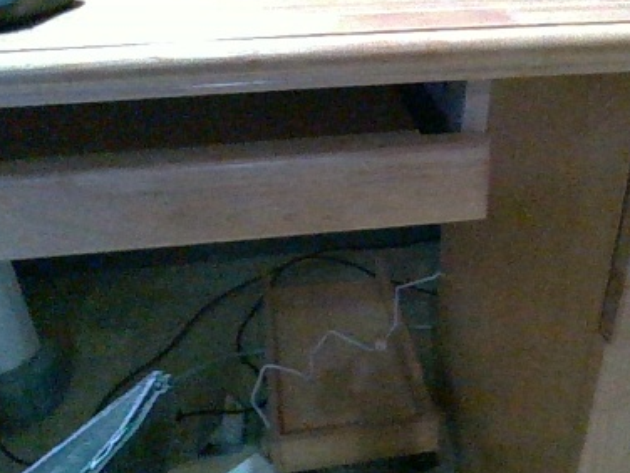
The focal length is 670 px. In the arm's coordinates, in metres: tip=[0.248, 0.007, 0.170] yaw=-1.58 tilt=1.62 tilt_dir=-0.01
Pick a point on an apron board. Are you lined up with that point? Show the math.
Apron board: pixel (171, 198)
Spot straight below the gripper: (439, 447)
Error right in the picture ≈ -0.115 m
Error up in the picture ≈ 0.221 m
Picture right, in the arm's axes = (cos(yaw), sin(yaw)) = (cos(-1.58), sin(-1.58)) = (-0.009, -1.000)
Picture up, in the arm's axes = (-sin(yaw), cos(yaw)) = (1.000, -0.009)
Move = error right * picture right + error up * picture up = -0.115 * (-0.009, -1.000) + 0.221 * (1.000, -0.009) = (0.222, 0.113) m
Target = tip + move = (0.248, 0.007) + (0.222, 0.113) = (0.470, 0.120) m
Length of the move = sqrt(0.222^2 + 0.113^2) = 0.249 m
Lined up (within 0.02 m)? 0.249 >= 0.02, so no
